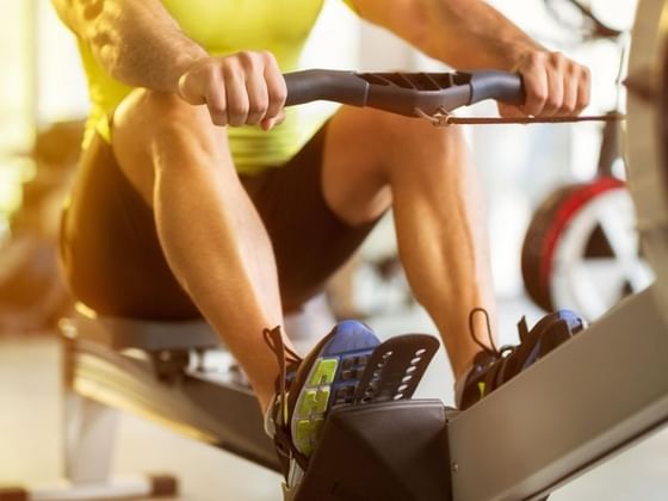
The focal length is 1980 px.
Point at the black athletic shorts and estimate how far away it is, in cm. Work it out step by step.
Position in the image: (140, 261)
Edge pixels: (61, 247), (373, 223)
Apparent size = sqrt((373 - 61)^2 + (247 - 223)^2) = 313 px
Real size: about 46.9 cm
Depth = focal length * real size / apparent size = 1980 * 46.9 / 313 = 296.7 cm
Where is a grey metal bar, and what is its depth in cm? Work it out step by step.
Position in the image: (173, 399)
Edge pixels: (68, 356), (273, 449)
Apparent size = sqrt((273 - 68)^2 + (449 - 356)^2) = 225 px
Real size: about 34.7 cm
Depth = focal length * real size / apparent size = 1980 * 34.7 / 225 = 305.4 cm
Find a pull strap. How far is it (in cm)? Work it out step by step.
Position in the image: (503, 121)
Edge pixels: (415, 111), (625, 118)
Apparent size = sqrt((625 - 415)^2 + (118 - 111)^2) = 210 px
Real size: about 25.8 cm
Depth = focal length * real size / apparent size = 1980 * 25.8 / 210 = 243.3 cm
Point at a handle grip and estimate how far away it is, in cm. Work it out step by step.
Position in the image: (403, 88)
Edge pixels: (289, 88), (523, 91)
Apparent size = sqrt((523 - 289)^2 + (91 - 88)^2) = 234 px
Real size: about 28.7 cm
Depth = focal length * real size / apparent size = 1980 * 28.7 / 234 = 242.8 cm
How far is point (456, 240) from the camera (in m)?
2.691
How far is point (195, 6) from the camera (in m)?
2.918
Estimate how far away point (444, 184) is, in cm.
269.7
